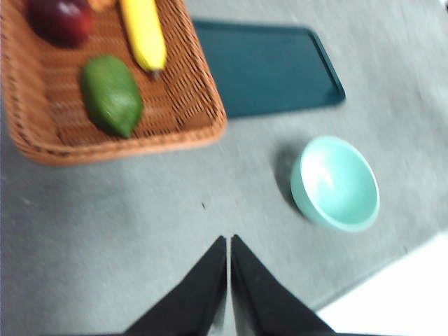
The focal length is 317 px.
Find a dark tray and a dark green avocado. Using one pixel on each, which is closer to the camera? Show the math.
Dark tray: at (266, 66), depth ≈ 49.8 cm
Dark green avocado: at (110, 96), depth ≈ 30.1 cm
Comparison: 30.1 < 49.8
Closer: dark green avocado
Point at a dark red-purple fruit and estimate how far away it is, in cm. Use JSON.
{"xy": [59, 17], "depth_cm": 31.3}
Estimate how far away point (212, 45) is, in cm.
46.7
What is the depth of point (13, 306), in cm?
26.2
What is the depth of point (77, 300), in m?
0.282
